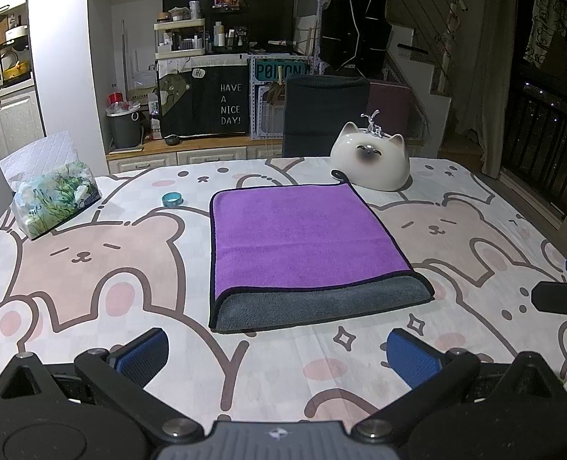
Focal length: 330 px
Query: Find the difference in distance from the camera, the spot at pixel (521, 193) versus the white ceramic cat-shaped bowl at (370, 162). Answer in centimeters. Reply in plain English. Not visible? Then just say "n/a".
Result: I'd say 180.3 centimetres.
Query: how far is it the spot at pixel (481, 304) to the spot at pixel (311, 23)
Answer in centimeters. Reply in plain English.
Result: roughly 211.2 centimetres
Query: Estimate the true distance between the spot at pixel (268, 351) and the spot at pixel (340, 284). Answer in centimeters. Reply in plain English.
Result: 13.9 centimetres or so.
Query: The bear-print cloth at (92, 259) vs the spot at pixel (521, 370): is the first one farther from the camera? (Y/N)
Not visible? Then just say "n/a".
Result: Y.
